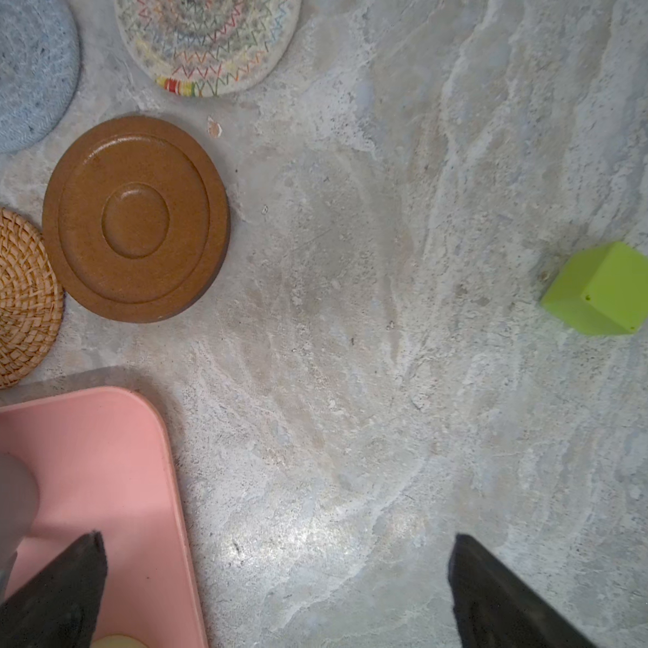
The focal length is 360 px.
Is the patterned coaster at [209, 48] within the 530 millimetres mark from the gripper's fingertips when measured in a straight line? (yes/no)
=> yes
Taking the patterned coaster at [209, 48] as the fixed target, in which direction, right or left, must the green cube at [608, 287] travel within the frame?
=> left
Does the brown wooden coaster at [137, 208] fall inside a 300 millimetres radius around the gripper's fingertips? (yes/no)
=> yes
